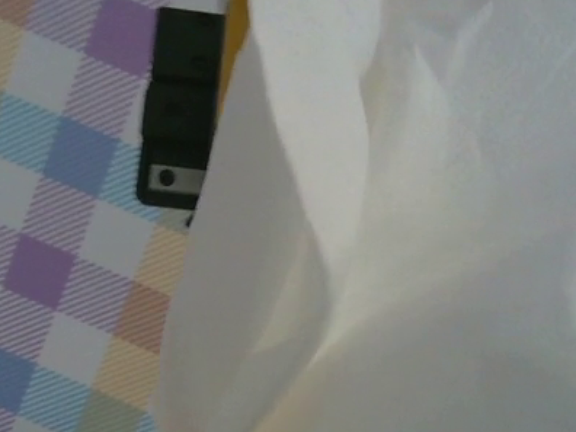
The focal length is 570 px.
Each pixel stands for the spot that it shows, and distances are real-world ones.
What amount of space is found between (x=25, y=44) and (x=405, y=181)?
2.692 ft

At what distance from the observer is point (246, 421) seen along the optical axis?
0.213ft

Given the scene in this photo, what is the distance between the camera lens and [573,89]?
0.079 m

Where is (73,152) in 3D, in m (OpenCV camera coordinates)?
(-0.300, -0.090, 0.777)

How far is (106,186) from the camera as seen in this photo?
78.3 cm

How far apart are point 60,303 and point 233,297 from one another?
2.615 feet

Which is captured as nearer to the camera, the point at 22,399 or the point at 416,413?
the point at 416,413

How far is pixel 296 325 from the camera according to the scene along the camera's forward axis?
0.065m

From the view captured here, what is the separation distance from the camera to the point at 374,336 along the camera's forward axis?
6.7cm

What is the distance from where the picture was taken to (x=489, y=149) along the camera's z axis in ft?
0.249

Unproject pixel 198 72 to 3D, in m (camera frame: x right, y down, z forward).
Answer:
(-0.030, -0.048, 0.193)

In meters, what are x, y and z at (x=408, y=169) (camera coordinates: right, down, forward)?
(0.015, -0.006, 0.073)

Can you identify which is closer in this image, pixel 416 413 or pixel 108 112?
pixel 416 413

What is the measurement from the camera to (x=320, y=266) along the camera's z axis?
0.064 metres

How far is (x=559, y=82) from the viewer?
0.079m

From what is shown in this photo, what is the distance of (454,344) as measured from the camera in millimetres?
64

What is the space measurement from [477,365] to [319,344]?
0.056ft

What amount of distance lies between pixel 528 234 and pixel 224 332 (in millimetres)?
38

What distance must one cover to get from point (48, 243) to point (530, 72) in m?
0.799

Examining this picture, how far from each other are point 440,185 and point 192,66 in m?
0.138

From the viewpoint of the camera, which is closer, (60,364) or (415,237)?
(415,237)
